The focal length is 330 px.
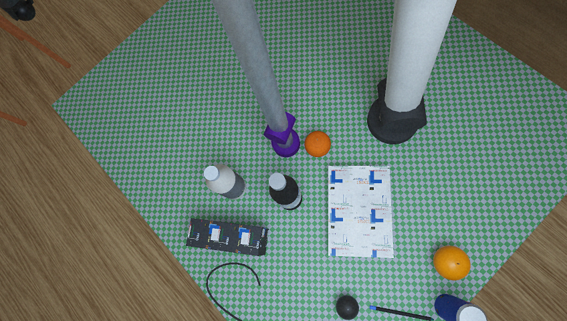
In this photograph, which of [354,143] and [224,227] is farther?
[354,143]

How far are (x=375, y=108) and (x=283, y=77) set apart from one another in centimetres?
26.2

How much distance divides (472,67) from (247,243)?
27.86 inches

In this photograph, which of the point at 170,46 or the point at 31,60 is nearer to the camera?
the point at 170,46

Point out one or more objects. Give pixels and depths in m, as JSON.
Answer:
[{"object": "bottle", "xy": [285, 191], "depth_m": 0.634}, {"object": "box", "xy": [227, 237], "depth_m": 0.722}, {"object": "ball", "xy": [347, 307], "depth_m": 0.695}, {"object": "can", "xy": [458, 309], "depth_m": 0.599}]

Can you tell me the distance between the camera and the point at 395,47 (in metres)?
0.49

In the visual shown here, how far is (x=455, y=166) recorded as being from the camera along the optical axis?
78.6 cm

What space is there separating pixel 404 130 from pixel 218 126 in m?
0.47

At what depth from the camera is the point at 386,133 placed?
0.79 meters

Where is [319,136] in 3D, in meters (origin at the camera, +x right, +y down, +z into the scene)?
(0.085, -0.058, 0.785)

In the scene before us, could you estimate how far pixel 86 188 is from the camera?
1610mm

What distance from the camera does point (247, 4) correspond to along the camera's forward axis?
13.24 inches

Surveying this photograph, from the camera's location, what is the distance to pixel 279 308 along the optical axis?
0.76 meters

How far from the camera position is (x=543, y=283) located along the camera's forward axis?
1273 millimetres

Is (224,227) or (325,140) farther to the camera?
(325,140)

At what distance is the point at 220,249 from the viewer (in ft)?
2.35

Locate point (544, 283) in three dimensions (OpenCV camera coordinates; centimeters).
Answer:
(100.6, 47.3, 127.3)

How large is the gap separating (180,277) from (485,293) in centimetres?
125.0
